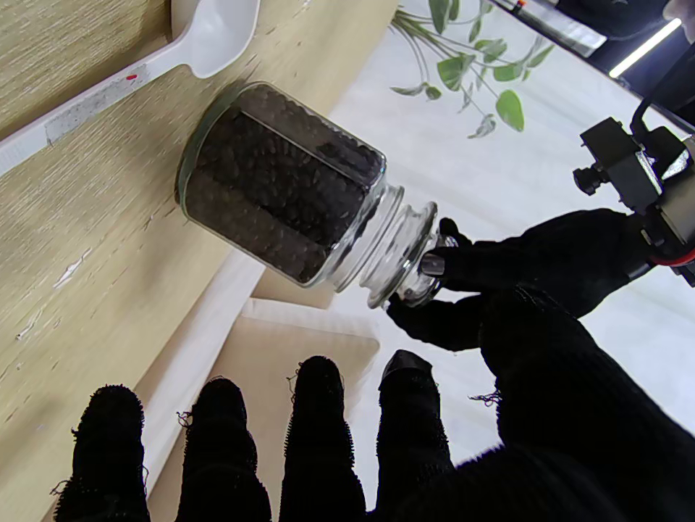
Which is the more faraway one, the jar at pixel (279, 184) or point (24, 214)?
The jar at pixel (279, 184)

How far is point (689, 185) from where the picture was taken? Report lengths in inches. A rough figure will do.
Roughly 9 inches

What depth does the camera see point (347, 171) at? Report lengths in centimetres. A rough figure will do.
Roughly 26 centimetres

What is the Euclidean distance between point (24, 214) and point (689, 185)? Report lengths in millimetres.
Roughly 326 millimetres

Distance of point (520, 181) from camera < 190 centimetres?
Yes

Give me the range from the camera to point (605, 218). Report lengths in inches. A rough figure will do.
Roughly 11 inches

